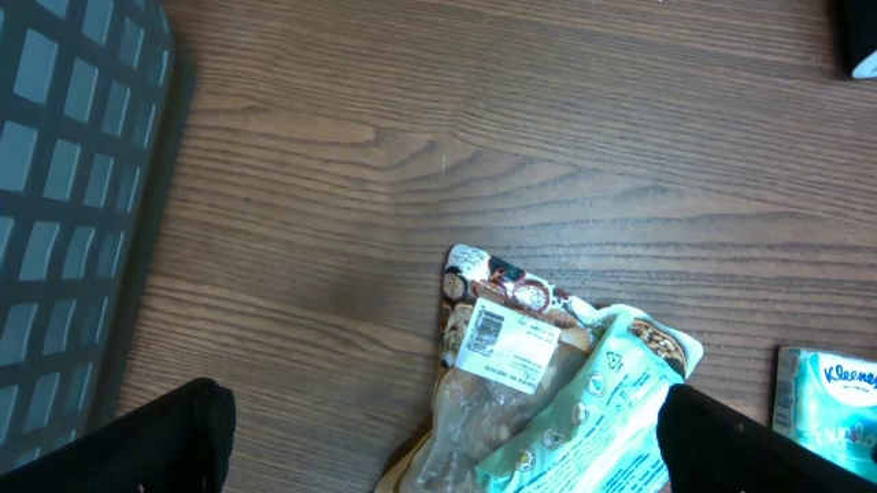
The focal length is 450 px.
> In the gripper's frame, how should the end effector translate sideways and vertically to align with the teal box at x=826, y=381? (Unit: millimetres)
215 millimetres to the right, 102 millimetres down
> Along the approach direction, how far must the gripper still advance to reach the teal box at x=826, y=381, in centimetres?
11.7 centimetres
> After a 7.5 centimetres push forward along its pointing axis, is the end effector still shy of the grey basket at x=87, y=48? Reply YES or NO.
YES
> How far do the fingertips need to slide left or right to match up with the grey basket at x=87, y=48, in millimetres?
152 millimetres to the left
